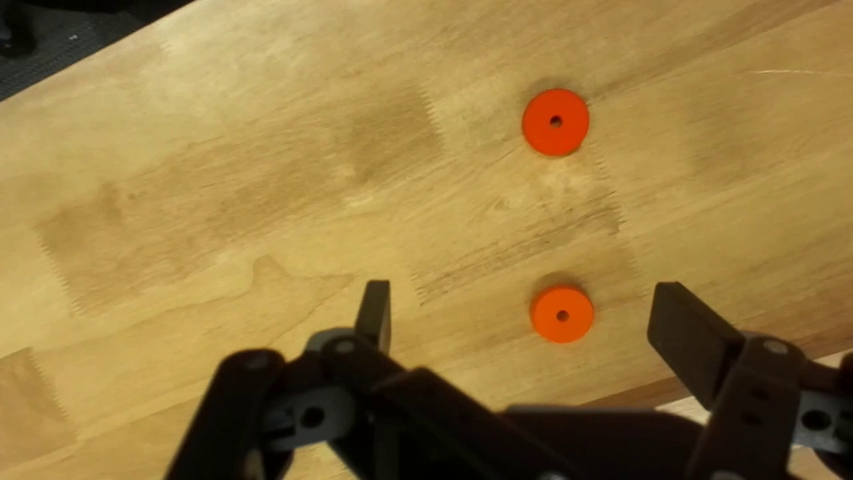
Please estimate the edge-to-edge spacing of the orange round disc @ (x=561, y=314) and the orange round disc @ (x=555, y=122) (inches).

3.0 inches

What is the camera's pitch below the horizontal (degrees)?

78 degrees

